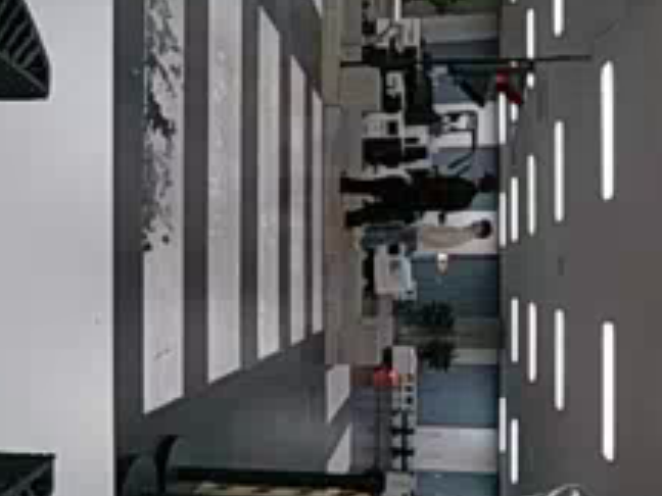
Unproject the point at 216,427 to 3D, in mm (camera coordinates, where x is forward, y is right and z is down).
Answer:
(3334, -589, 914)

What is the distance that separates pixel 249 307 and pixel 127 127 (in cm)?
177.1

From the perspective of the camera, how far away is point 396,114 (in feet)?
30.664

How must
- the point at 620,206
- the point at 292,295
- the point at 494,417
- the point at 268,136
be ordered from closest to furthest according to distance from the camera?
1. the point at 268,136
2. the point at 292,295
3. the point at 620,206
4. the point at 494,417

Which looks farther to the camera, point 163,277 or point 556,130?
point 556,130

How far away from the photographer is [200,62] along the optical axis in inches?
123.54

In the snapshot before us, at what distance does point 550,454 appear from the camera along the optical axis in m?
8.787

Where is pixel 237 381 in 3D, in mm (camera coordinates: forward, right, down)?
(3703, -531, 751)

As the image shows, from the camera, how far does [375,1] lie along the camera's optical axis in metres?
10.210

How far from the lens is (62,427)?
0.579 meters

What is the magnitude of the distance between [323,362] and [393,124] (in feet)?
13.681

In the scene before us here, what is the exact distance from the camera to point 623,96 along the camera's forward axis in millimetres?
5820

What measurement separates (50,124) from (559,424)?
28.177ft

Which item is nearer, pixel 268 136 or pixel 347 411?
pixel 268 136

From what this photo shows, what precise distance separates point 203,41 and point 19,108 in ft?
9.218

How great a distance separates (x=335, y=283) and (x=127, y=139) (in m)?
4.711

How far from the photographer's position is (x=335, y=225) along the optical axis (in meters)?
7.045

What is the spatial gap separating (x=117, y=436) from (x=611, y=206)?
17.172 ft

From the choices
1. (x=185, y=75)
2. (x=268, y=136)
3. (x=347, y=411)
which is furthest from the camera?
(x=347, y=411)

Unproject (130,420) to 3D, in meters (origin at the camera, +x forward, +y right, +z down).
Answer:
(2.361, -0.731, 0.629)

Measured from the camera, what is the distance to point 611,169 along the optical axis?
6.198 metres

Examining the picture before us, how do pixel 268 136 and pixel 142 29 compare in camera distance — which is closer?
pixel 142 29

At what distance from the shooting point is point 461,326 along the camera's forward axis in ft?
42.867
